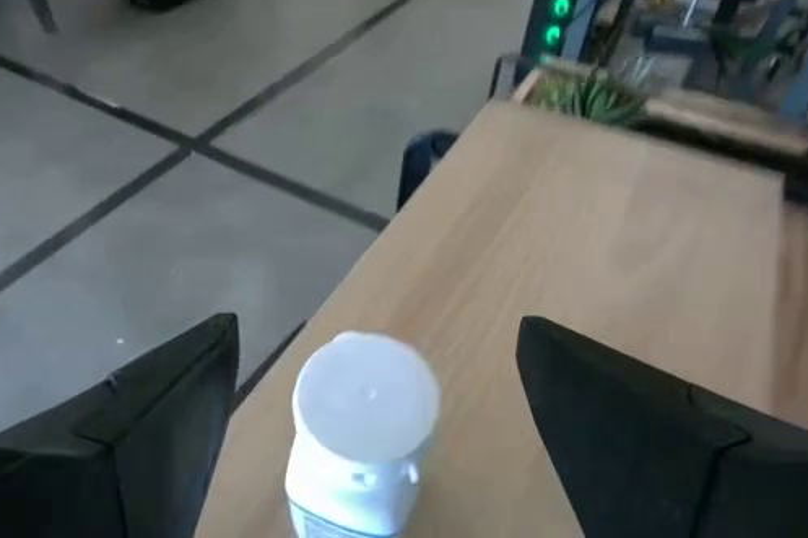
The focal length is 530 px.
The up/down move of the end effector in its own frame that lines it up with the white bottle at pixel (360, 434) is 34 millimeters down.
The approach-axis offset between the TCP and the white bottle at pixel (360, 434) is 13 millimeters.
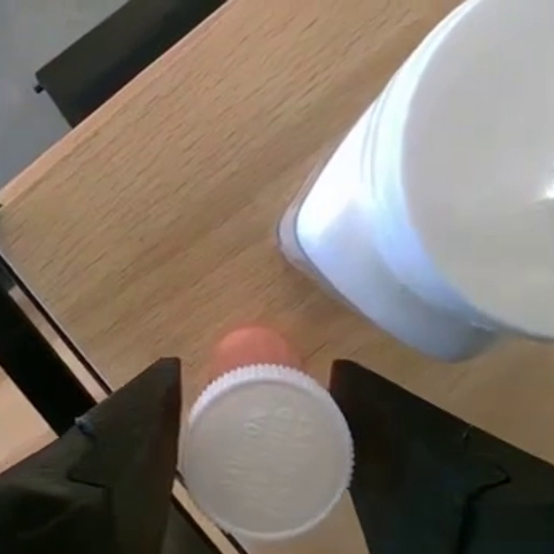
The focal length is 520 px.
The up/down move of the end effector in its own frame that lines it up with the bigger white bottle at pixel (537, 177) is 49 millimeters up.
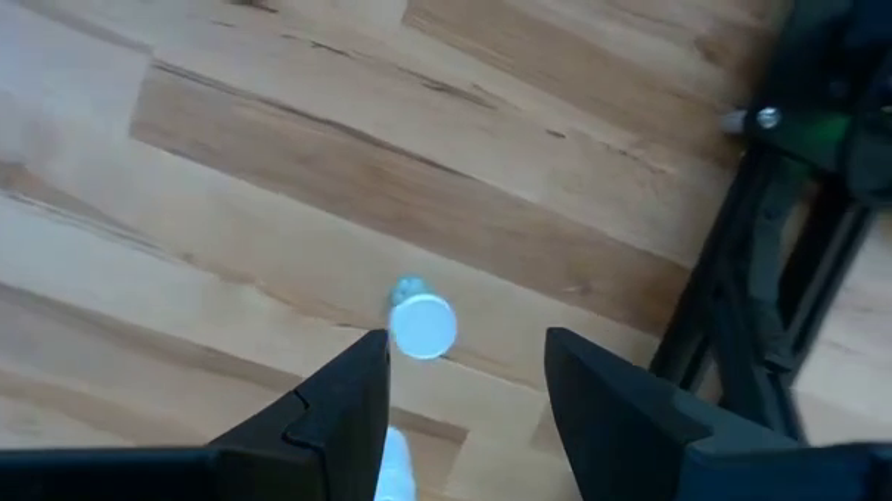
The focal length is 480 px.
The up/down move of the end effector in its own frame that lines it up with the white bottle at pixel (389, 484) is 112 millimeters down.
